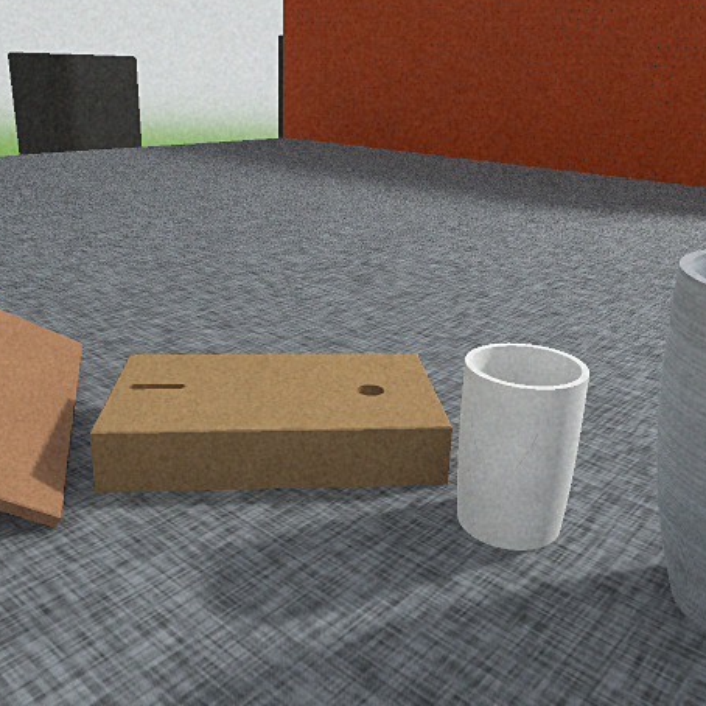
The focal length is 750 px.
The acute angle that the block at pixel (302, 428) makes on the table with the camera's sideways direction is 5 deg.
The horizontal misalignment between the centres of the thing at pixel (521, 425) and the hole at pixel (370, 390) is 7 centimeters.
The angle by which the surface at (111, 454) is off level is 90 deg.
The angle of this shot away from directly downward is 69 deg.
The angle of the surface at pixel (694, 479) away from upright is 7 deg.
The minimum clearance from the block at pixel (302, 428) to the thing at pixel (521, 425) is 1 centimeter.
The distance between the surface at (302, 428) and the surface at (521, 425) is 7 centimeters.
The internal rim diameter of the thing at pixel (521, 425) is 3 centimeters.
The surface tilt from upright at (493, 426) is 0 deg.
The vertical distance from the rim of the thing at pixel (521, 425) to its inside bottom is 5 centimeters.
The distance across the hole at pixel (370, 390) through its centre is 1 centimeter.
